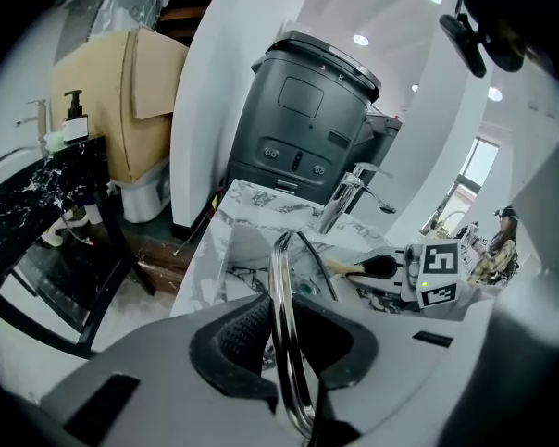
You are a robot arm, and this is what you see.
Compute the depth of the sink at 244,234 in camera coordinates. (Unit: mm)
About 271 mm

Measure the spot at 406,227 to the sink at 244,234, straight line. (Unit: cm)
About 61.4 cm

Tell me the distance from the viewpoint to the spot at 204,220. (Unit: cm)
About 78.4 cm

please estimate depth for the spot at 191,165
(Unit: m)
About 0.502 m

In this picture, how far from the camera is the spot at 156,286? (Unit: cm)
About 57.6 cm

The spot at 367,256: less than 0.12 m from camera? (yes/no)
No

